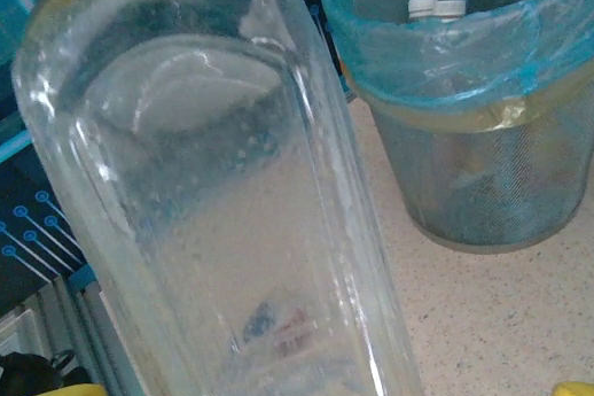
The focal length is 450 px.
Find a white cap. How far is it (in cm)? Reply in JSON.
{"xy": [450, 8], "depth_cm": 42.1}
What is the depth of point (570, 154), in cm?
40.4
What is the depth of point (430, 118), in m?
0.363
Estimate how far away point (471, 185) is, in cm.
42.4
